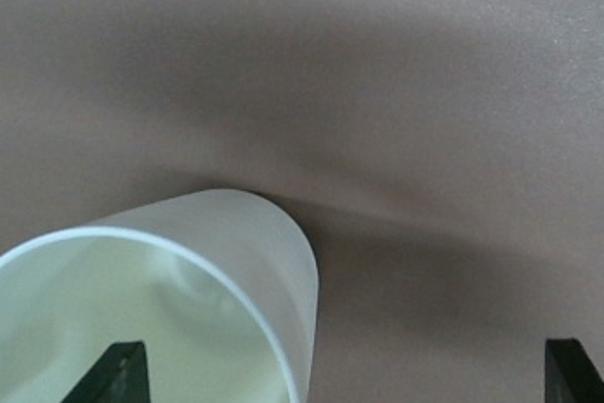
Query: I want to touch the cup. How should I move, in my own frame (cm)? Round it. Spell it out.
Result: Left: seven centimetres, then up: one centimetre, then back: one centimetre
